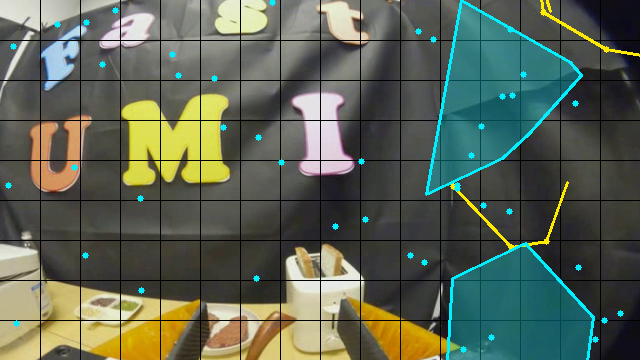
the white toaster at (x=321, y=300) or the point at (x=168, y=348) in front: point at (x=168, y=348)
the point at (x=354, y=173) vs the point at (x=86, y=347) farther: point at (x=354, y=173)
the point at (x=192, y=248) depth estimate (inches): 27
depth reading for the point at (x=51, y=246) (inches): 21
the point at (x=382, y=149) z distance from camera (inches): 33
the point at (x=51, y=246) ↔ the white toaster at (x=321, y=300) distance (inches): 37
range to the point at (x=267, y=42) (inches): 31
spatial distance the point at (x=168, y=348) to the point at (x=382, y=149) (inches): 33
